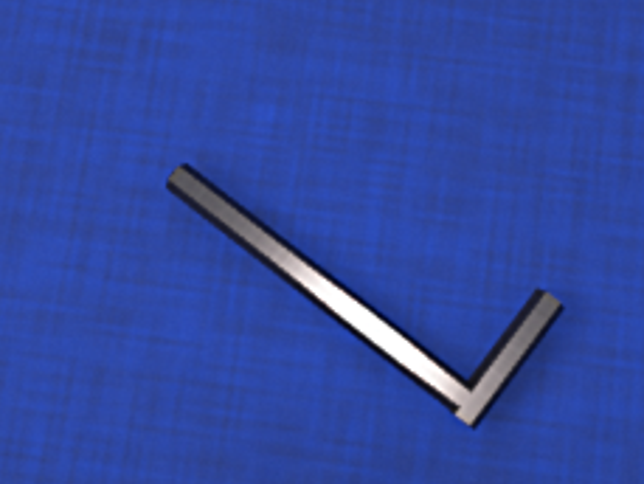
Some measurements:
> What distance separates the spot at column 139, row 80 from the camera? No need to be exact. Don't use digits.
one hundred seventy-nine millimetres
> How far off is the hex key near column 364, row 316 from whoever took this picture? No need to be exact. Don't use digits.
one hundred sixty-five millimetres
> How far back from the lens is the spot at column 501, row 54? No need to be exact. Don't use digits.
one hundred seventy-seven millimetres
